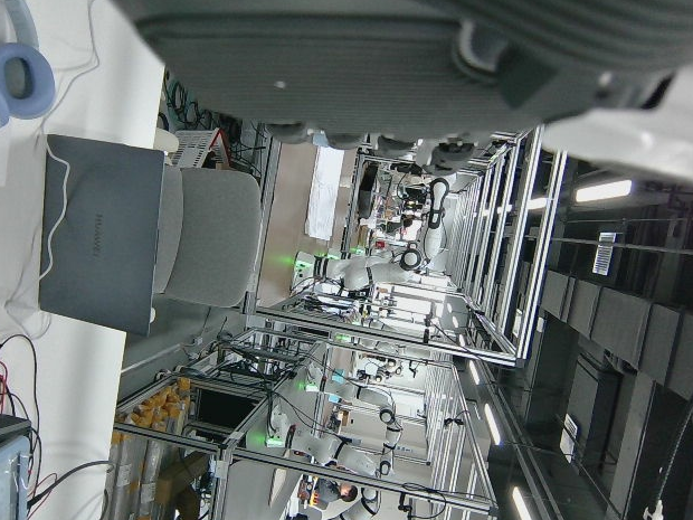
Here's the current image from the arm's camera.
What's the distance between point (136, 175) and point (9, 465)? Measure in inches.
19.2
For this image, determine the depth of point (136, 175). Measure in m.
0.866
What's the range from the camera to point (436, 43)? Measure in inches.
3.4
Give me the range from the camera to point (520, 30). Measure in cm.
7.5
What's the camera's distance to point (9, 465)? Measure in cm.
77.6
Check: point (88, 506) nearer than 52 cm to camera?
No
